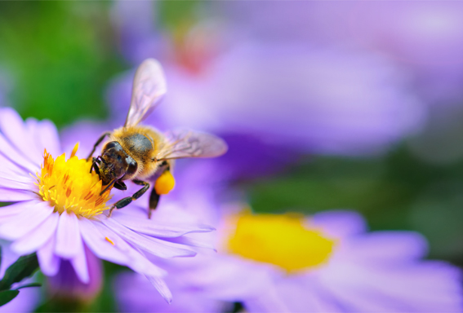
(1) Has the petal seen at column 156, row 227 got more than 10 cm of space between it and the camera? Reply YES or NO.
Solution: NO
(2) Is point column 141, row 266 less than 3 cm away from where the picture was taken? Reply YES or NO.
Solution: NO
(3) Looking at this photo, what's the depth of point column 171, row 138? Answer in a sentence.
Solution: The photo places point column 171, row 138 at a depth of 9.2 cm.
(4) From the camera, how far is the flower disc florets seen at column 71, row 186? Answer in a sentence.
Solution: From the lens, the flower disc florets seen at column 71, row 186 are about 8.0 cm away.
(5) Distance of the flower disc florets seen at column 71, row 186 relative to the petal seen at column 156, row 227? Answer in a sentence.
Solution: The Euclidean distance from the petal seen at column 156, row 227 to the flower disc florets seen at column 71, row 186 measures 1.0 cm.
(6) From this vantage point, how far off is the bee seen at column 147, row 143? Answer in a sentence.
Solution: The range from the camera to the bee seen at column 147, row 143 is 8.8 cm.
(7) i need the depth for point column 237, row 253
Answer in a sentence.
Solution: The camera is separated from point column 237, row 253 by 10.4 cm.
